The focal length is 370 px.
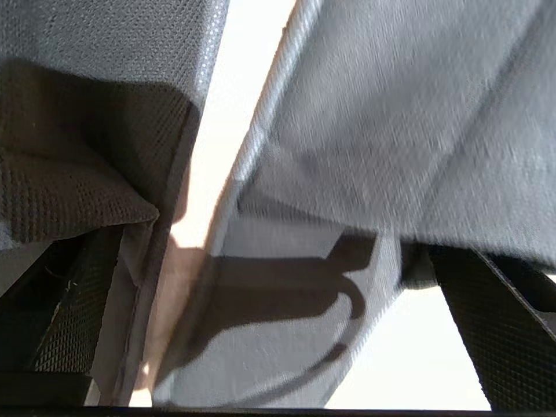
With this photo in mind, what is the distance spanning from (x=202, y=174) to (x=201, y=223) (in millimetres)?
16

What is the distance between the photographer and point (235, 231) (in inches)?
4.70

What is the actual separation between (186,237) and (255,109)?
47 millimetres

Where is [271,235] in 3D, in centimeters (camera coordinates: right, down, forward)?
(-0.2, 0.8, 11.8)

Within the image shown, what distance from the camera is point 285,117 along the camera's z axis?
0.117 metres

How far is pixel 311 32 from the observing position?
109mm

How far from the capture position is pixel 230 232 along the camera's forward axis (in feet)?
0.393

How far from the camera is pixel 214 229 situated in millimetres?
121

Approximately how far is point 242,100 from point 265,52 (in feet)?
0.049

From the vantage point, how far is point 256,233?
0.118 metres

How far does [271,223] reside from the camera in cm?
11.6

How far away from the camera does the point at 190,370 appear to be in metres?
0.136

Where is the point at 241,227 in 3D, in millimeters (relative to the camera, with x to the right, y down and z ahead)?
(-12, 6, 119)

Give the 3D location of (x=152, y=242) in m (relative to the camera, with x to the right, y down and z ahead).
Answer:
(-0.041, 0.011, 0.119)

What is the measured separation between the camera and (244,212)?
11.8cm
